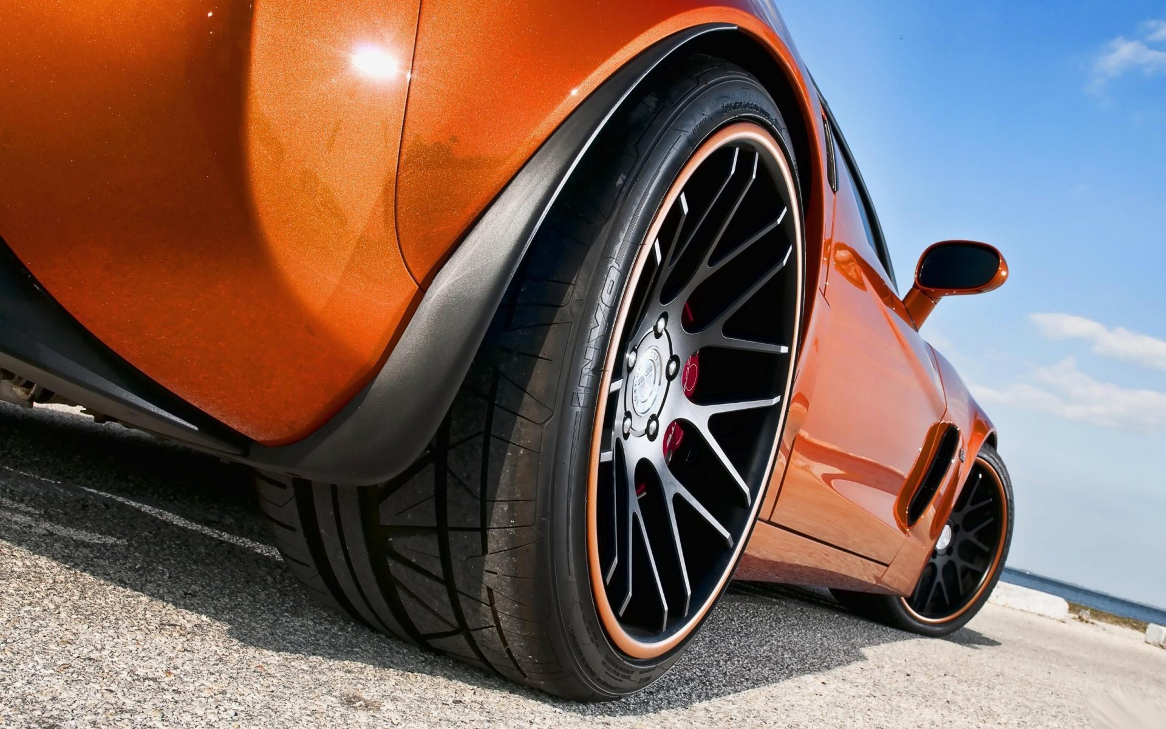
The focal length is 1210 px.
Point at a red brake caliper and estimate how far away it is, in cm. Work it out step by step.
Position in the image: (688, 390)
Edges: (668, 462), (687, 305)
Size in pixels = sqrt((687 - 668)^2 + (462 - 305)^2) = 158 px
True size ≈ 20.2 cm
Depth = focal length * true size / size in pixels = 1210 * 20.2 / 158 = 154.7 cm
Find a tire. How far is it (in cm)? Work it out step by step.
Position in the image: (523, 434)
Edges: (420, 644), (699, 56)
Size in pixels = sqrt((699 - 420)^2 + (644 - 56)^2) = 651 px
True size ≈ 63.7 cm
Depth = focal length * true size / size in pixels = 1210 * 63.7 / 651 = 118.4 cm
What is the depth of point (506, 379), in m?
1.16
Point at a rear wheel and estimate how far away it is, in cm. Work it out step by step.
Position in the image: (594, 417)
Edges: (453, 655), (775, 109)
Size in pixels = sqrt((775 - 453)^2 + (655 - 109)^2) = 634 px
True size ≈ 65.3 cm
Depth = focal length * true size / size in pixels = 1210 * 65.3 / 634 = 124.6 cm
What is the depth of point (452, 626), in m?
1.23
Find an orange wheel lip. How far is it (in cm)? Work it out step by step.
Position in the image: (605, 383)
Edges: (624, 649), (745, 121)
Size in pixels = sqrt((745 - 624)^2 + (649 - 121)^2) = 542 px
True size ≈ 57.1 cm
Depth = focal length * true size / size in pixels = 1210 * 57.1 / 542 = 127.5 cm
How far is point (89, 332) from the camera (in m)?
1.06
